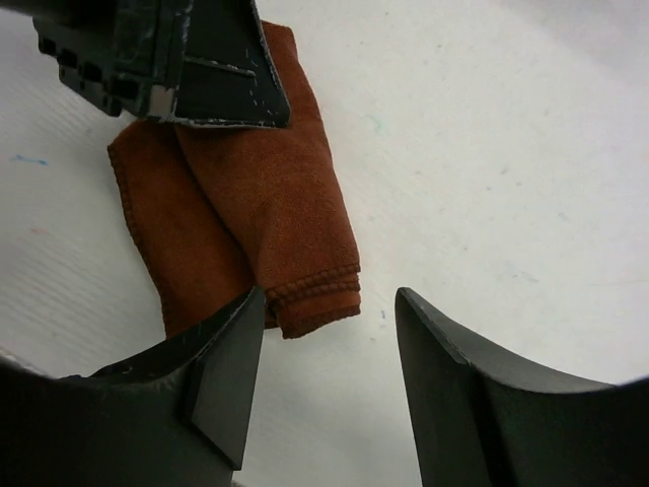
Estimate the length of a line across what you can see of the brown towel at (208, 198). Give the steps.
Real size ≈ 10.7 cm
Edge pixels: (126, 221), (332, 165)
Apparent size = √((332 − 126)² + (221 − 165)²) = 213 px
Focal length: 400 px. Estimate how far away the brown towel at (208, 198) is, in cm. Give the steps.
Distance from the camera = focal length × real size / apparent size = 400 × 10.7 / 213 = 20.1 cm
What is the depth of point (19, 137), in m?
0.201
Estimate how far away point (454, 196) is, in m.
0.277
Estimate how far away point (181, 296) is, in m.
0.199
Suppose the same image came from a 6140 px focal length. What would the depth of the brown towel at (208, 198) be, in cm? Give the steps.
Distance from the camera = focal length × real size / apparent size = 6140 × 10.7 / 213 = 308.4 cm
